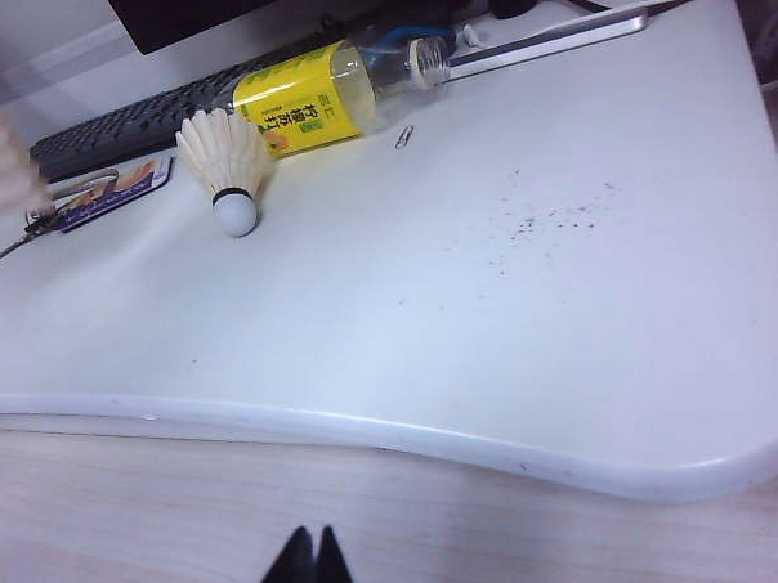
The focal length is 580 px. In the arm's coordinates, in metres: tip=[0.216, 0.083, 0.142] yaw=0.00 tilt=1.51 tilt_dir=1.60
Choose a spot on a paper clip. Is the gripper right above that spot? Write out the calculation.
Paper clip: pixel (403, 137)
Spot straight below the gripper: below the picture
Error right in the picture ~ 0.003 m
Error up in the picture ~ 0.330 m
Picture right, in the arm's axes = (cos(yaw), sin(yaw)) = (cos(0.00), sin(0.00)) = (1.000, 0.000)
Picture up, in the arm's axes = (-sin(yaw), cos(yaw)) = (0.000, 1.000)
Move = error right * picture right + error up * picture up = 0.003 * (1.000, 0.000) + 0.330 * (0.000, 1.000) = (0.003, 0.330) m
Goal = tip + move = (0.216, 0.083) + (0.003, 0.330) = (0.219, 0.413) m
Length of the move = sqrt(0.003**2 + 0.330**2) = 0.330 m
Lined up (within 0.02 m)? 0.330 >= 0.02, so no
